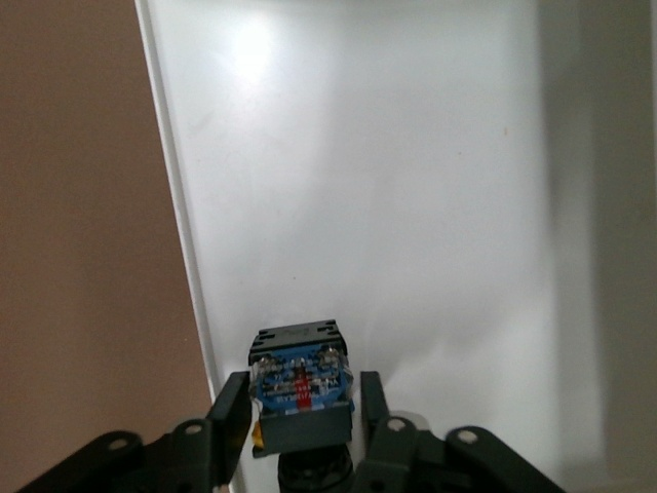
how much further is pixel x=597, y=187 than pixel x=76, y=478 from the cam By about 7.6 centimeters.
Tell me how far into the scene the button at x=300, y=386 sits, measured from the camera. 13.5 centimeters.
Give the depth of pixel x=294, y=96 relative to the camera. 15.8 centimeters.
Give me the depth of pixel x=322, y=184. About 16.5 centimeters from the camera.
